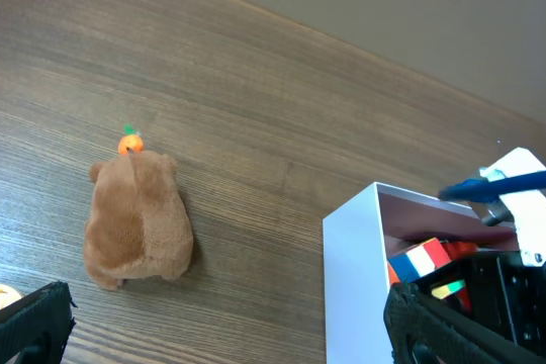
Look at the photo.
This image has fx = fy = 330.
To grasp the brown plush toy, the jaws have to slide left.
The approach depth from the fingertips to the brown plush toy is about 108 millimeters.
